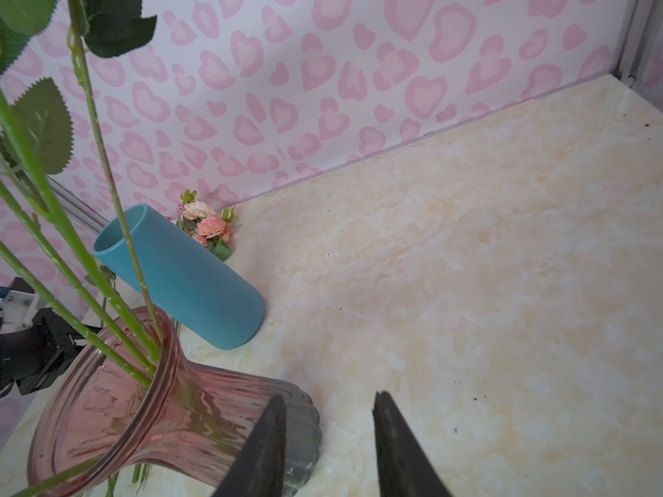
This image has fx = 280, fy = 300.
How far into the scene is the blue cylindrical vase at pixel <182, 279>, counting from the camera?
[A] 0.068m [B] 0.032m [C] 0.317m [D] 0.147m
[C]

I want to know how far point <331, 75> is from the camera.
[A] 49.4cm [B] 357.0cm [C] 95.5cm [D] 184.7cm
[A]

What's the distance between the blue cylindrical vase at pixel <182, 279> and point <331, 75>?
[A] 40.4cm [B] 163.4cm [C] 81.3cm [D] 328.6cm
[A]

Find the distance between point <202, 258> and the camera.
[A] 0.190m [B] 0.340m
[B]

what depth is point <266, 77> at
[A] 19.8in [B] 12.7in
[A]

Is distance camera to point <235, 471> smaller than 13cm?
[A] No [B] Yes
[B]

